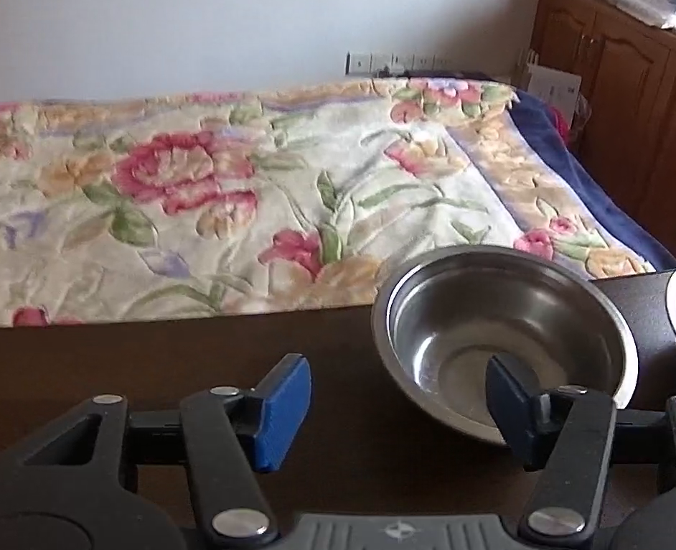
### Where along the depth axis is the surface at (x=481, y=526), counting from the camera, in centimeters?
About 6.1 centimetres

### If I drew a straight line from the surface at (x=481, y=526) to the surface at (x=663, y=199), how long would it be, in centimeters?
About 160.6 centimetres

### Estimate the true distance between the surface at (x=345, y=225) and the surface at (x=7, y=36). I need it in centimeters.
About 157.7 centimetres

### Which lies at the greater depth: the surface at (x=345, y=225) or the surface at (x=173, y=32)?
The surface at (x=173, y=32)

